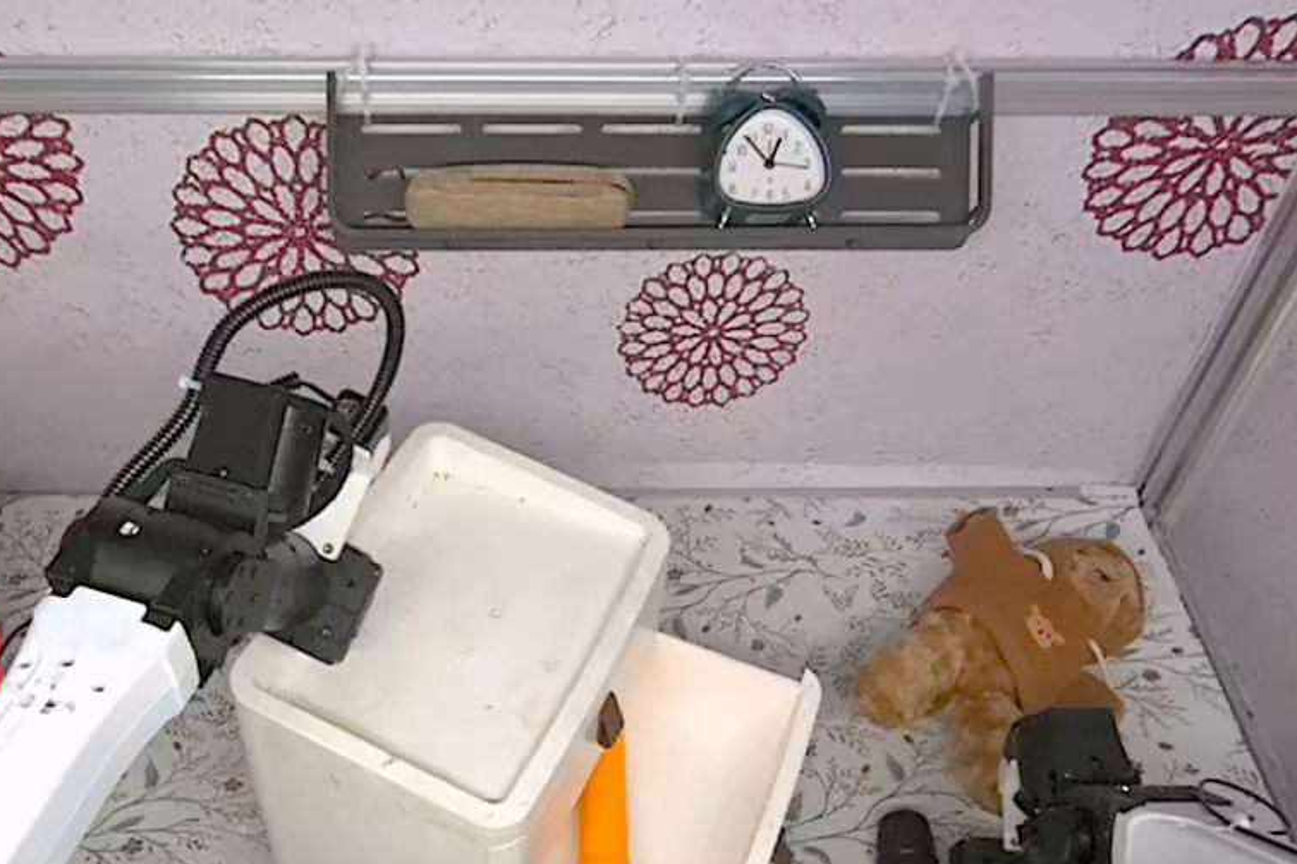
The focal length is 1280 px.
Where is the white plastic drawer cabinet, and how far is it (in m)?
(399, 790), 0.737 m
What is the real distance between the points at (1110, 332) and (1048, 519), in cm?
18.4
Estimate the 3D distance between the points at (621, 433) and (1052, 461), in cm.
43.2
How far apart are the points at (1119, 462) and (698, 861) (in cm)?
68.2
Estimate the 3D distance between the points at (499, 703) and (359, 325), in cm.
48.5
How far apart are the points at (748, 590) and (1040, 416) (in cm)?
33.9
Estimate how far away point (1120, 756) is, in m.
0.780
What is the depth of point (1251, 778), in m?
1.040
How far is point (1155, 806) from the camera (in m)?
0.681
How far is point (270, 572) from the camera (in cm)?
60.2
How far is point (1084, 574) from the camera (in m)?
1.052
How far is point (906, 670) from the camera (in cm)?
96.9
